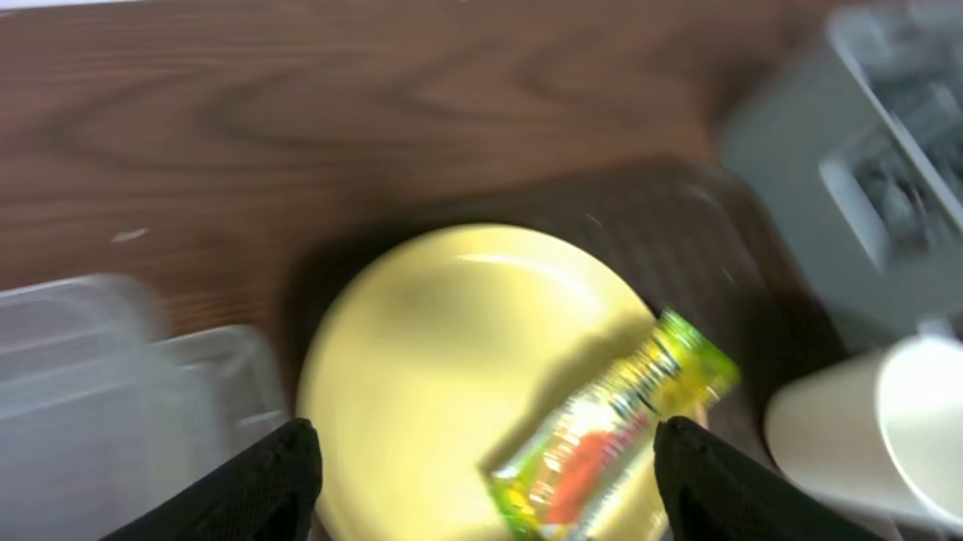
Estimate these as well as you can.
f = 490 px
Identify whether the green-and-orange snack wrapper is left or right of the gripper in the image. Return JSON. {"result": "right"}
According to the camera on the gripper, do we move up or down to point at the green-and-orange snack wrapper? Return JSON. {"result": "down"}
How far in the gripper's pointing direction does the green-and-orange snack wrapper lie beyond the fingertips, in cm? Return JSON. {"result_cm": 9.3}
